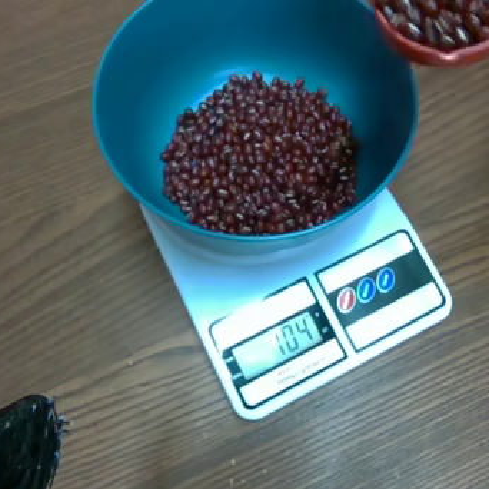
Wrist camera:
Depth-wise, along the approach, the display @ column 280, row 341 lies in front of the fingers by 16.3 centimeters.
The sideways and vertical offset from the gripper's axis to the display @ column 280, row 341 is 0.2 centimeters left and 9.8 centimeters down.
